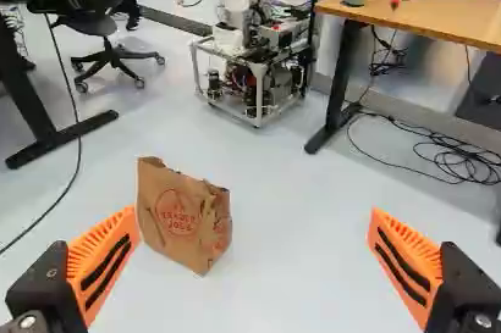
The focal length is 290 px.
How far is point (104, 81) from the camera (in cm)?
212.5
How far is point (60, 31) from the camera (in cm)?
282.8
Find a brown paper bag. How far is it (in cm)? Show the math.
Pixel: (183, 215)
Endpoints: (137, 198), (230, 240)
Size in pixels = √((230 - 137)² + (240 - 198)²) = 102 px
Physical size ≈ 36.4 cm
Depth = focal length · physical size / size in pixels = 290 · 36.4 / 102 = 103.5 cm
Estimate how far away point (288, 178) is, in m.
1.38
